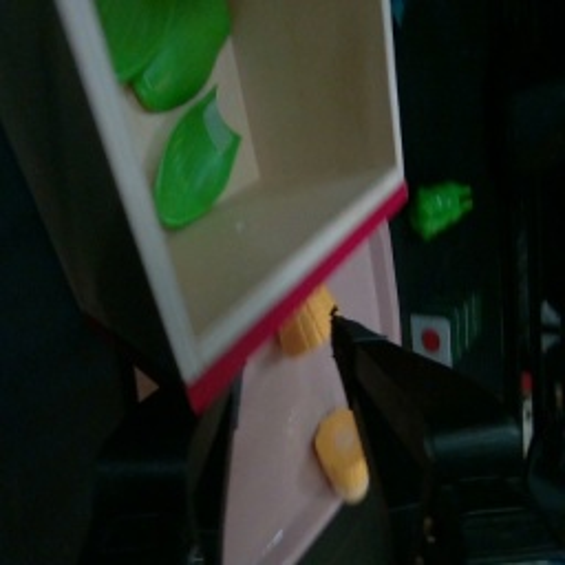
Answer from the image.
<question>What's the z-distance of the surface at [471, 440] from the camera? Give it in cm.</question>
<answer>7.2 cm.</answer>
<question>What's the z-distance of the surface at [499, 446] from the camera? Give it in cm.</question>
<answer>7.2 cm.</answer>
<question>What's the z-distance of the surface at [111, 486] from the camera? Give it in cm.</question>
<answer>6.9 cm.</answer>
